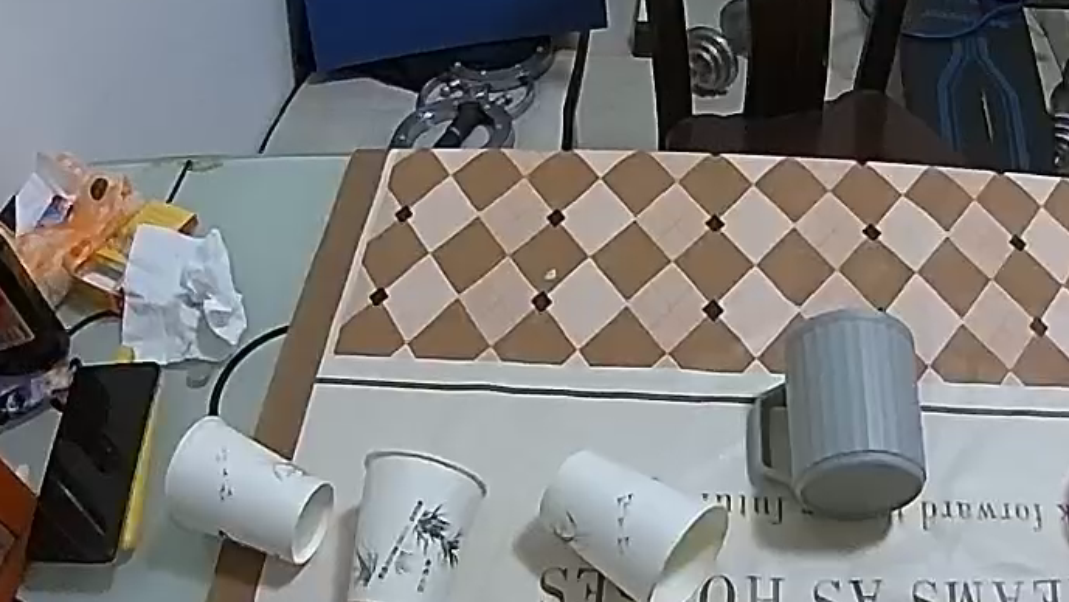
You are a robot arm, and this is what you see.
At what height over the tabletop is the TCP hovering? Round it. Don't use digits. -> Fifteen inches.
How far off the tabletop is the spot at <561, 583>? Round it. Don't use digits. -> Zero inches.
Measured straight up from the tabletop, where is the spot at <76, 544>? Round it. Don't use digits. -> One inch.
